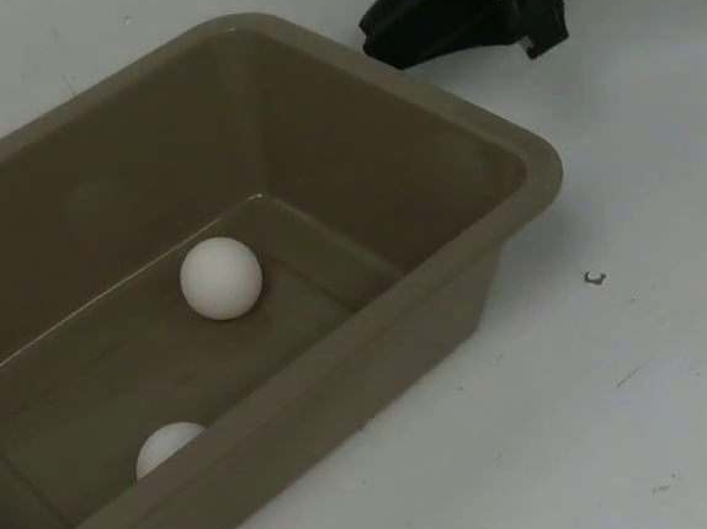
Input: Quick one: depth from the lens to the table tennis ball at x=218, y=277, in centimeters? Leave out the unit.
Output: 54
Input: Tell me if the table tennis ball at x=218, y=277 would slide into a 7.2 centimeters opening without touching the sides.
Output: Yes
